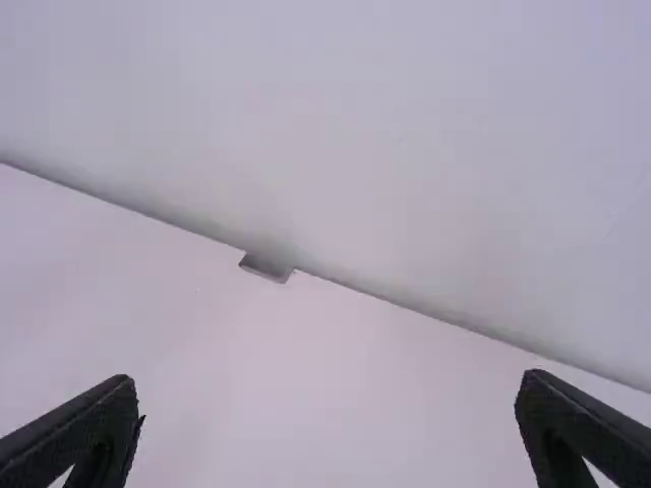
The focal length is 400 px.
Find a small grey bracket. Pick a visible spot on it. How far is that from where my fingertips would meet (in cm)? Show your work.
Where the fingertips would meet: at (329, 394), depth ≈ 9.5 cm
Small grey bracket: at (270, 269), depth ≈ 50.8 cm
Ahead = object depth - fingertip depth = 50.8 - 9.5 = 41.3 cm
Right of the fingertips ≈ -7.3 cm
Down from the fingertips ≈ -0.8 cm
Straight-line distance = sqrt(ahead^2 + right^2 + down^2) = sqrt(41.3^2 + (-7.3)^2 + (-0.8)^2) = 41.9 cm
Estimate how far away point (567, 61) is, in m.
0.300
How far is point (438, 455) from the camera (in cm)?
36.1
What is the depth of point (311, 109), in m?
0.397
